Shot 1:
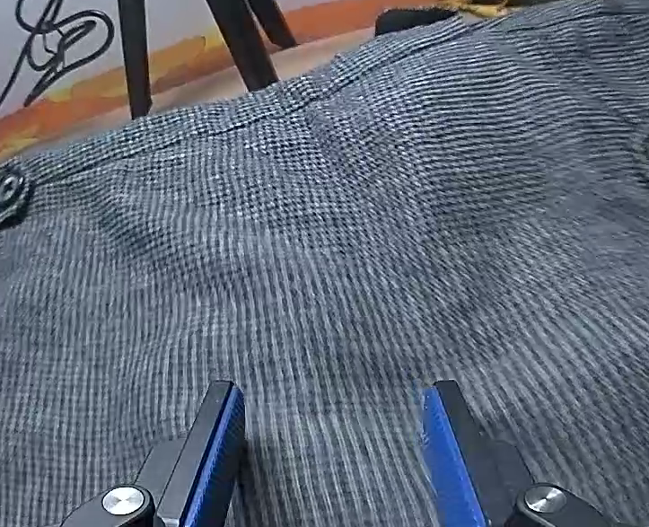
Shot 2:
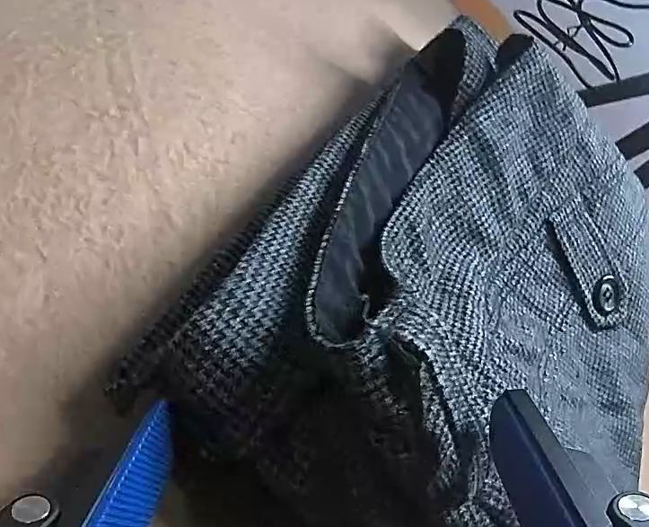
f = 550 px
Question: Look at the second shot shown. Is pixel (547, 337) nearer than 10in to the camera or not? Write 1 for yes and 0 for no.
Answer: 1

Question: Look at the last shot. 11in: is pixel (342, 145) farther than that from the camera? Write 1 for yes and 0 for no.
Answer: 0

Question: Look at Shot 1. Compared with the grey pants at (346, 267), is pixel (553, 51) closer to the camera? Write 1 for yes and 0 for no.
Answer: 0

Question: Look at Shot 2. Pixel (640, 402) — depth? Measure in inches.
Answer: Around 8.9in.

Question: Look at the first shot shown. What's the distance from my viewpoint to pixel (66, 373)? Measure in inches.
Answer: Around 6.0in.

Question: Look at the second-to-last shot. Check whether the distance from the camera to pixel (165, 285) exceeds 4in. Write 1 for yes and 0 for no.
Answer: 1

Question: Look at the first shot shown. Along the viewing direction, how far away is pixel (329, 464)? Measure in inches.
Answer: Around 4.7in.

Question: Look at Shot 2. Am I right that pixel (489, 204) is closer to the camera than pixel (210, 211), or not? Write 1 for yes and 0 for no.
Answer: 0

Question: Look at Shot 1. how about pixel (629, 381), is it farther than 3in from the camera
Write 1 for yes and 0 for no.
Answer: 1

